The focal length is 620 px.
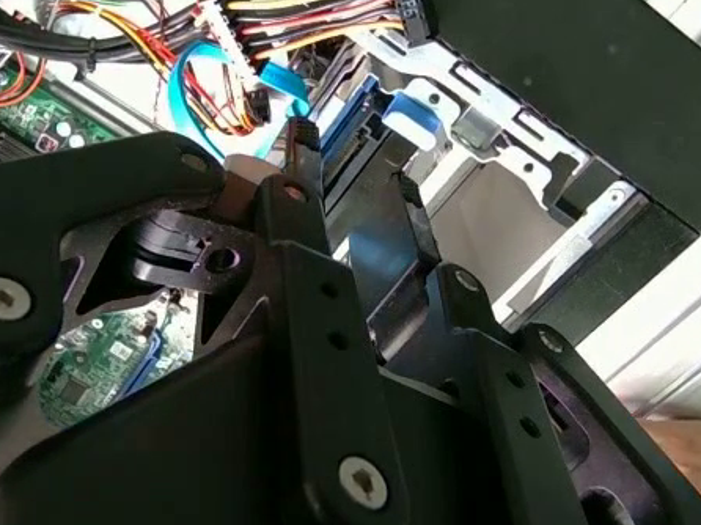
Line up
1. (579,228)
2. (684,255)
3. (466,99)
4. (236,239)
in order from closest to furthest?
(236,239), (466,99), (579,228), (684,255)

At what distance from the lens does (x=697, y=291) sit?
400 mm

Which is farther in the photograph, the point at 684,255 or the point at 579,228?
the point at 684,255

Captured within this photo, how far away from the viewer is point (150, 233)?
101 mm

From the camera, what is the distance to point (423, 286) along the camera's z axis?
0.429 ft

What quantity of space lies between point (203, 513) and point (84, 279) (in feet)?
0.14

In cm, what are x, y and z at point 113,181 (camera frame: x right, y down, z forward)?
(-3.6, -1.2, 9.2)

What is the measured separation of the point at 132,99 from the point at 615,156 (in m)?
0.26

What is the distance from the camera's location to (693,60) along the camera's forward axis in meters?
0.16

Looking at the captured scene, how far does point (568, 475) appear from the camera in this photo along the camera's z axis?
0.284ft

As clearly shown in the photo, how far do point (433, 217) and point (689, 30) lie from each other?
0.16m

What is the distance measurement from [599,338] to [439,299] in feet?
1.10

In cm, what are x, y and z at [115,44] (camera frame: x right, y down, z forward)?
(-10.8, -10.1, 27.3)

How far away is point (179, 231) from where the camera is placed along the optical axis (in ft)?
0.34

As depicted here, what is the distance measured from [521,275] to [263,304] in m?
0.13

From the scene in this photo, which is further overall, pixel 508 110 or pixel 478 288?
pixel 508 110

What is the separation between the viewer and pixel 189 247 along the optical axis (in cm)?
10.6

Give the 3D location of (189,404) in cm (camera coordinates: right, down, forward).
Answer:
(-1.9, 1.6, 7.2)

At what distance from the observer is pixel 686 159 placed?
0.17 metres

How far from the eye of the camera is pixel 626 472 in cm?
10.4

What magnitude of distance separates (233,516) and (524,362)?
0.194 feet

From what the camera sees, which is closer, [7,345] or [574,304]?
[7,345]

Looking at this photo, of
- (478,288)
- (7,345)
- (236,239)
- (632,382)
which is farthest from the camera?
(632,382)
